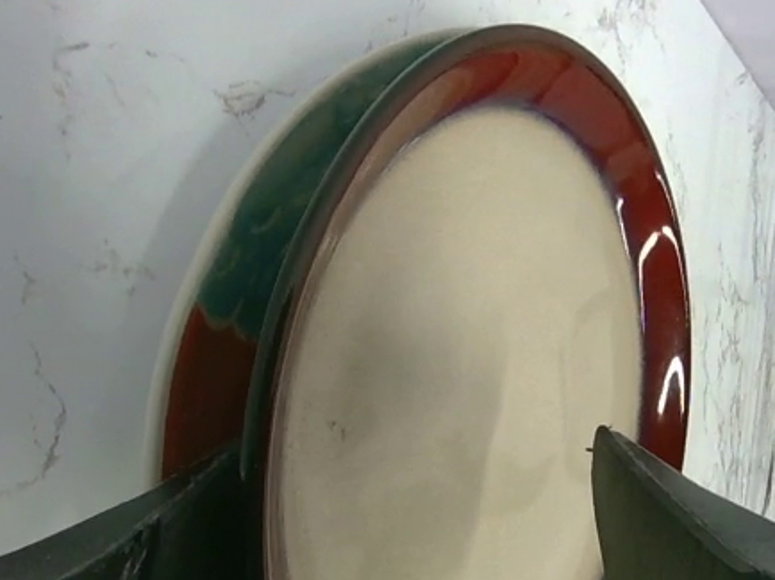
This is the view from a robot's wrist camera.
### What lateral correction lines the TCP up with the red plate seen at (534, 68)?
right by 1.1 inches

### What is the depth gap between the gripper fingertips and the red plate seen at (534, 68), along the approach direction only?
about 3.7 inches

